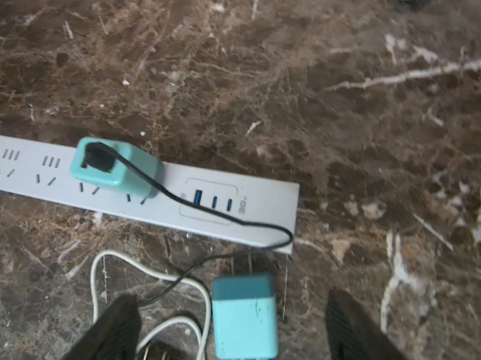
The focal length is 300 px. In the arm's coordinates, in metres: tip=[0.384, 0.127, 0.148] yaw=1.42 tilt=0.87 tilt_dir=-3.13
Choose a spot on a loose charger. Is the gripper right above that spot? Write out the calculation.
Loose charger: at (246, 317)
Where the gripper would land: (263, 289)
Gap right in the picture ≈ -0.012 m
Gap up in the picture ≈ -0.016 m
Picture right, in the arm's axes = (cos(yaw), sin(yaw)) = (cos(1.42), sin(1.42)) = (0.150, 0.989)
Picture up, in the arm's axes = (-sin(yaw), cos(yaw)) = (-0.989, 0.150)
Move = gap right × picture right + gap up × picture up = -0.012 × (0.150, 0.989) + (-0.016) × (-0.989, 0.150) = (0.014, -0.014) m
New position = tip + move = (0.384, 0.127) + (0.014, -0.014) = (0.398, 0.113) m
Length of the move = √(0.014² + (-0.014)²) = 0.01980 m
Lined up (within 0.02 m)? 0.01980 < 0.02, so yes
